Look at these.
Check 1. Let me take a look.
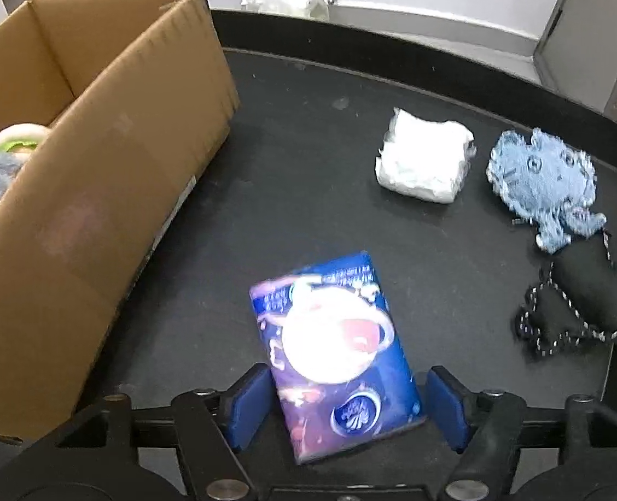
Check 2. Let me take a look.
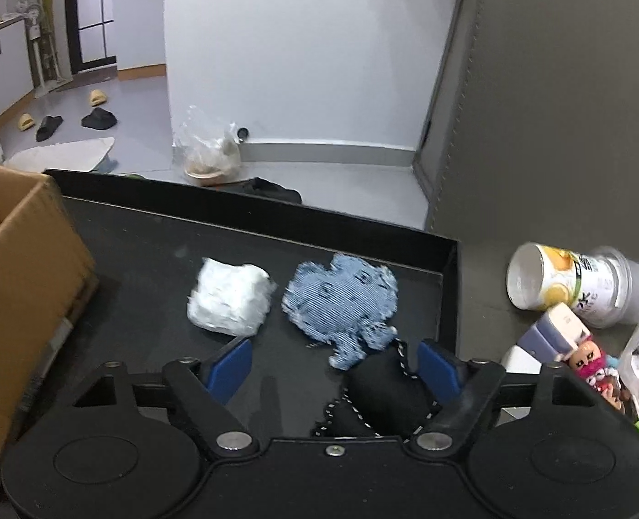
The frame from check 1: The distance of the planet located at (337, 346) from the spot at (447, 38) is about 119.5 cm.
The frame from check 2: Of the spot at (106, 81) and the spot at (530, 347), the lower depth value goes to the spot at (530, 347).
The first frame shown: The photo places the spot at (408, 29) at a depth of 103.6 cm.
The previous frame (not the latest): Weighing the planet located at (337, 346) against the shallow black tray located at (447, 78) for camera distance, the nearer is the planet.
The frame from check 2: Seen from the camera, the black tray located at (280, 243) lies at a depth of 23.6 cm.
